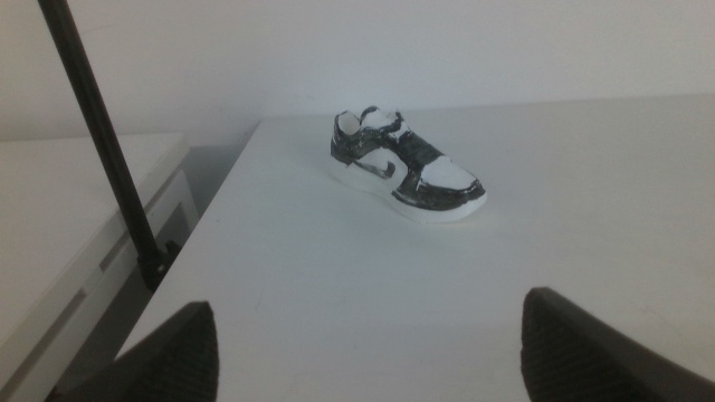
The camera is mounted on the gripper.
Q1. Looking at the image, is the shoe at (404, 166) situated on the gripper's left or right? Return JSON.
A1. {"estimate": "right"}

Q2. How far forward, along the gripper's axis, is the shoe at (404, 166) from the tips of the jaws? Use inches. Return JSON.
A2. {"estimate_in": 12.0}

